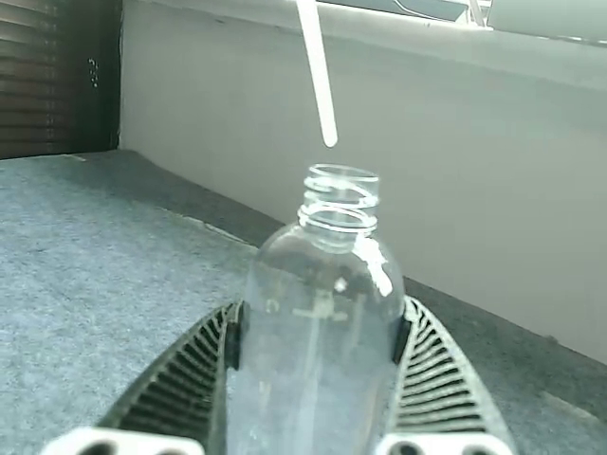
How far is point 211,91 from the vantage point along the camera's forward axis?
0.613m

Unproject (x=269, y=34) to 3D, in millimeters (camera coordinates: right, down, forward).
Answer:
(-56, -242, 537)

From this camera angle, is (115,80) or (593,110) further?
(115,80)

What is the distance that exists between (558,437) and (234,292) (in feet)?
0.949

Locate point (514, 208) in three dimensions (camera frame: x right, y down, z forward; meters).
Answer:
(0.200, -0.020, 0.430)

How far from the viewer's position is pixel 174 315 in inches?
14.20

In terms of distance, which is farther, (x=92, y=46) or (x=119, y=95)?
(x=119, y=95)

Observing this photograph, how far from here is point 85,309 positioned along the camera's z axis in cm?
34.7

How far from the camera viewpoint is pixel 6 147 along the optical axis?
0.624m

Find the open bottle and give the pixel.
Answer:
(318,323)

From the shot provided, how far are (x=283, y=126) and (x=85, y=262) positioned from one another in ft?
0.935

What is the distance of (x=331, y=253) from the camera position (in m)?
0.107

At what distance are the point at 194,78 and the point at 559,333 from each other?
1.848 ft

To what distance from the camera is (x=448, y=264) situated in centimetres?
48.1

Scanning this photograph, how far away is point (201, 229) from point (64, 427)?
29.5 cm

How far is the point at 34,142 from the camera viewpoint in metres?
0.650

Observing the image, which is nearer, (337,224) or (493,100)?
(337,224)

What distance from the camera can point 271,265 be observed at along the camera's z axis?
0.367 ft
